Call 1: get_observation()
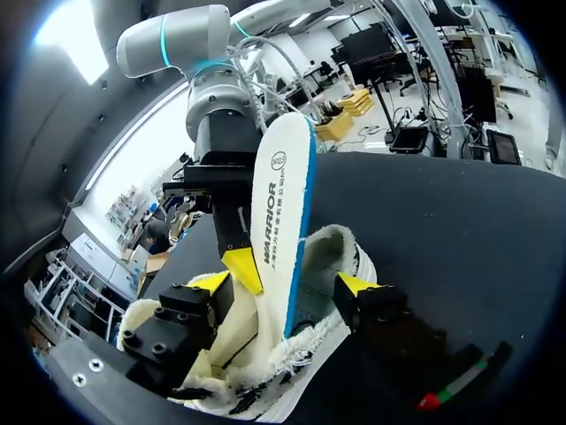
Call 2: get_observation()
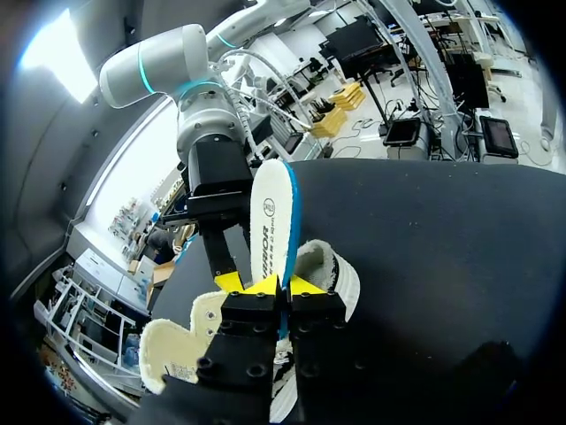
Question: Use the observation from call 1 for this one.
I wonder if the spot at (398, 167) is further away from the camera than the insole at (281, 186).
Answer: yes

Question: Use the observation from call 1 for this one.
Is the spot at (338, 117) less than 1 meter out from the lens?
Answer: no

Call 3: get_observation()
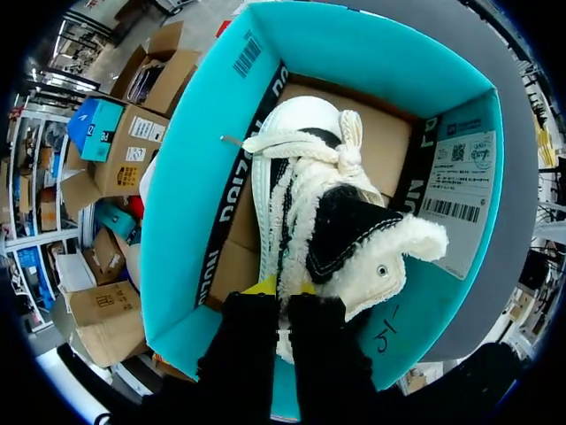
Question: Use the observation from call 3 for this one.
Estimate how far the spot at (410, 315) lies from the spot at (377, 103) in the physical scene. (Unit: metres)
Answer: 0.229 meters

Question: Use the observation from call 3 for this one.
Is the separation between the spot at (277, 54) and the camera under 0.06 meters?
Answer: no

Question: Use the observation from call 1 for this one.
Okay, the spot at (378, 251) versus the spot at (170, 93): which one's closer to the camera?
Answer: the spot at (378, 251)

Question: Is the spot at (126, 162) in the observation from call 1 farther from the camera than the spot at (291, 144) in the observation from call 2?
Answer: yes

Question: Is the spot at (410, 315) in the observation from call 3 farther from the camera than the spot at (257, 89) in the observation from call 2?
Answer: no

